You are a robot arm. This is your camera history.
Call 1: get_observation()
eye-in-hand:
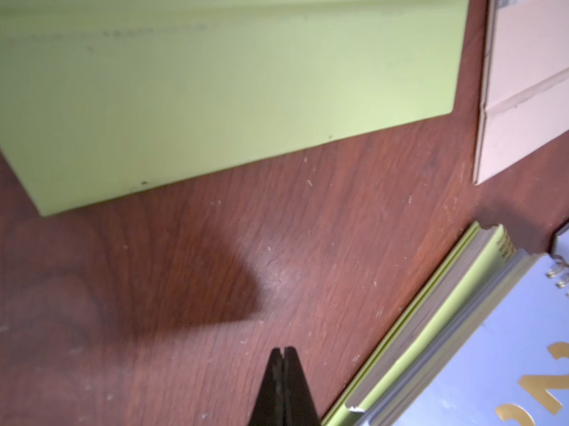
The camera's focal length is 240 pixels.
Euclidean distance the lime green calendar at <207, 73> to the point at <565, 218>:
290 millimetres.
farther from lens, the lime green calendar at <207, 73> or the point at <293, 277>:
The point at <293, 277>.
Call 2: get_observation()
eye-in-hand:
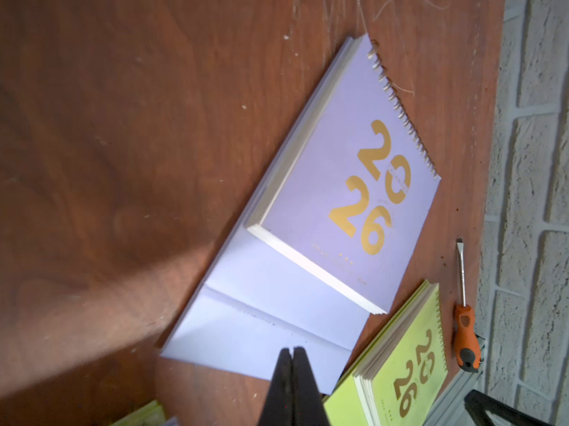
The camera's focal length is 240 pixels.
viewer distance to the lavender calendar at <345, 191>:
160 millimetres.
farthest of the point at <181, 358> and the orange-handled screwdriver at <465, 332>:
The orange-handled screwdriver at <465, 332>.
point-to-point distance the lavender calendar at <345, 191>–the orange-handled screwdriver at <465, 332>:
327 millimetres.
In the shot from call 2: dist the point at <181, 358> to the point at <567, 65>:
478 millimetres.
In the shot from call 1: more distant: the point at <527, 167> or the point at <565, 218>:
The point at <565, 218>.
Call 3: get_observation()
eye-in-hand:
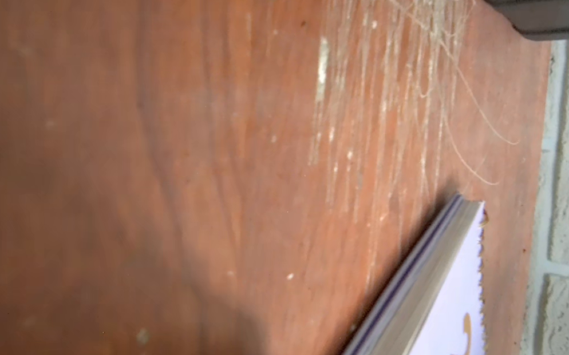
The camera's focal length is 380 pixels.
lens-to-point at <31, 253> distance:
59 millimetres.
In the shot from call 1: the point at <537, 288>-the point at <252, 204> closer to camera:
The point at <252, 204>.
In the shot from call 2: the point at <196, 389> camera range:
143 millimetres.
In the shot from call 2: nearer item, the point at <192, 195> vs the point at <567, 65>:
The point at <192, 195>.
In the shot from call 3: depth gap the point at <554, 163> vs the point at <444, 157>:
207 millimetres.
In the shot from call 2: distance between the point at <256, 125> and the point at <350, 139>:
63 millimetres.
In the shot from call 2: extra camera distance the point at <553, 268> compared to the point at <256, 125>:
186 millimetres.
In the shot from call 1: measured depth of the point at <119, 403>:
95 millimetres.
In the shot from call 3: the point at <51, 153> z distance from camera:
59 millimetres.
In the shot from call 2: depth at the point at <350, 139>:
156 millimetres.
